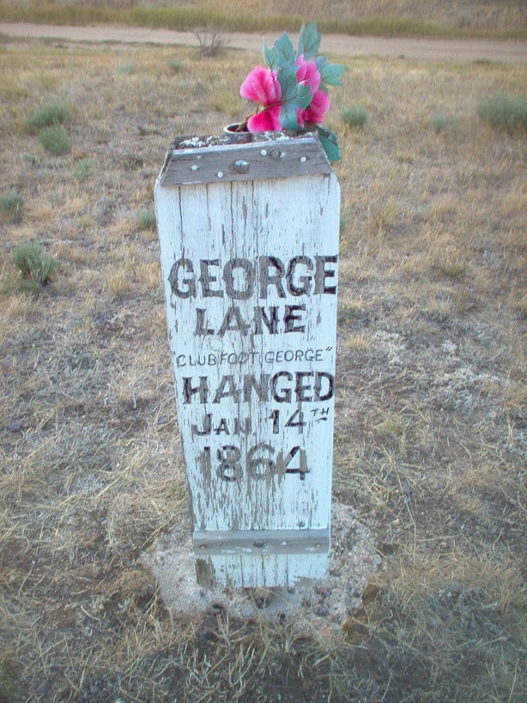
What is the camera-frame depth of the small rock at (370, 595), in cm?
204.9
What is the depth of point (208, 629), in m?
1.936
